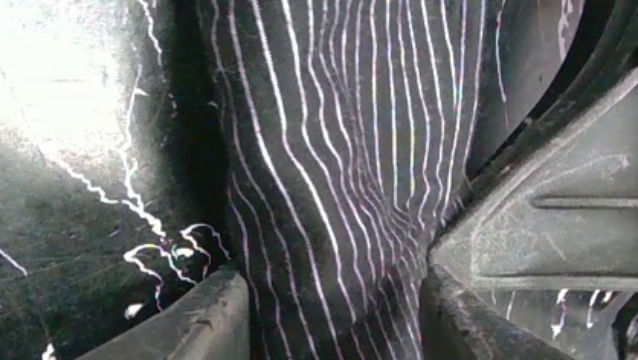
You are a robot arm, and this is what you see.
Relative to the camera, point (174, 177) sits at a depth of 5.3 inches.
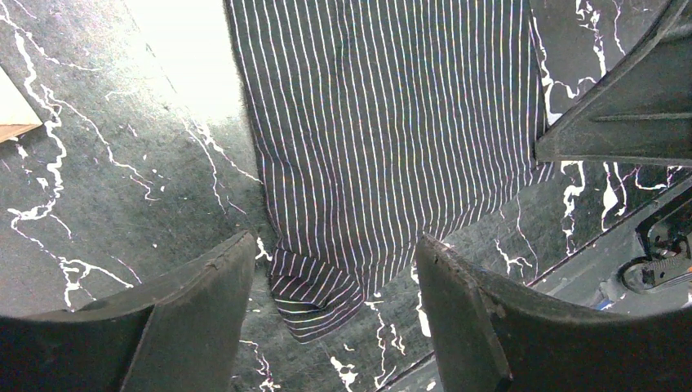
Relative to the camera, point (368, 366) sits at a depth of 9.3 inches.
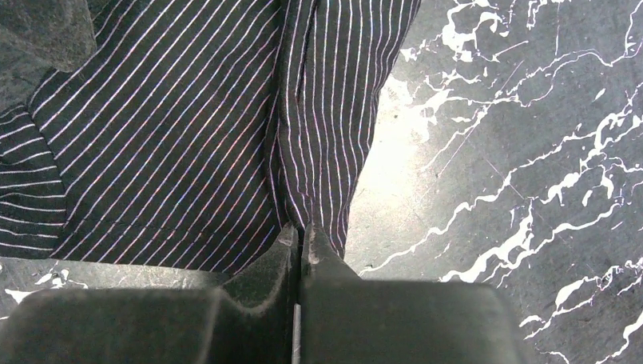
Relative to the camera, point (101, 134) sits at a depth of 5.4 inches.
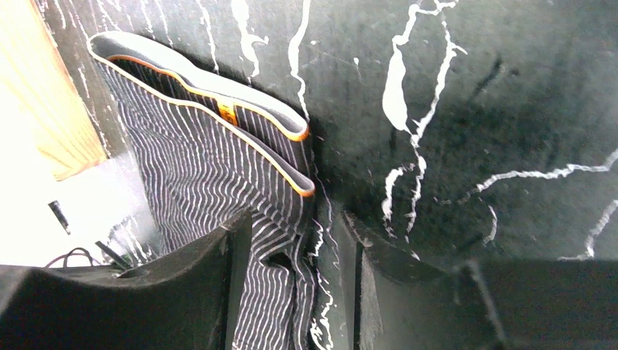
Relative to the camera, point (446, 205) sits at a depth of 4.6 inches.
